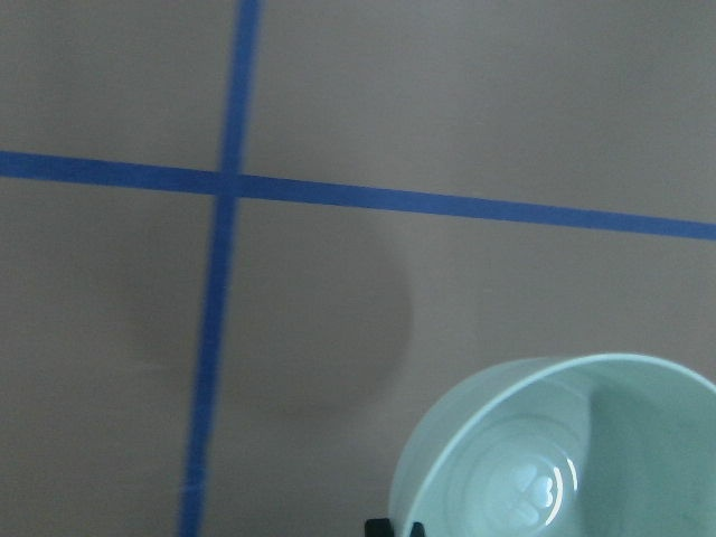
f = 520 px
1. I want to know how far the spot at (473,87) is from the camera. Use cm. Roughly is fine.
Its depth is about 27 cm.
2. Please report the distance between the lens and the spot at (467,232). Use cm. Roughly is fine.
Maybe 27 cm.
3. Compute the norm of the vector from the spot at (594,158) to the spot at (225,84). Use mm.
Close to 201 mm.
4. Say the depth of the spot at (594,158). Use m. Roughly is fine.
0.29 m from the camera.
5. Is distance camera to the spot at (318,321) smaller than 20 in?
Yes.
